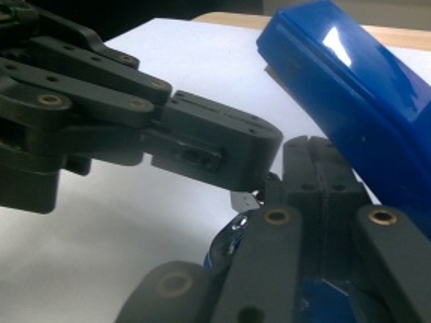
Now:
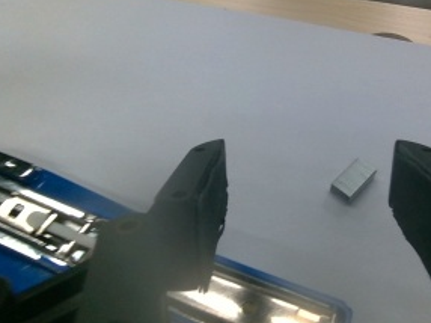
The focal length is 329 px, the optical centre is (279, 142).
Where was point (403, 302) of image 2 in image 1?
out of view
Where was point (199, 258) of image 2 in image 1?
on the gripper
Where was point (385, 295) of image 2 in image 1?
out of view
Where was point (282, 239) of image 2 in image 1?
out of view
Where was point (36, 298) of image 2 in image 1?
on the gripper
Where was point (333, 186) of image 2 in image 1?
out of view
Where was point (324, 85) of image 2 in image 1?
out of view
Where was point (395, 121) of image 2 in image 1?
out of view
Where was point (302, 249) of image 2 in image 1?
out of view
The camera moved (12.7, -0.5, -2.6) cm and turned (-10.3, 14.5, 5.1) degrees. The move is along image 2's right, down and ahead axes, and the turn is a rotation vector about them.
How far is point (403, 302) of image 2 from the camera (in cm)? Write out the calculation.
Match in image 1: out of view, so can't triangulate
Estimated depth ≈ 13.9 cm
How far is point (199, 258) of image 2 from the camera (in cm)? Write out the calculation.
Match in image 1: it moves with the camera, so can't triangulate
Estimated depth ≈ 7.1 cm
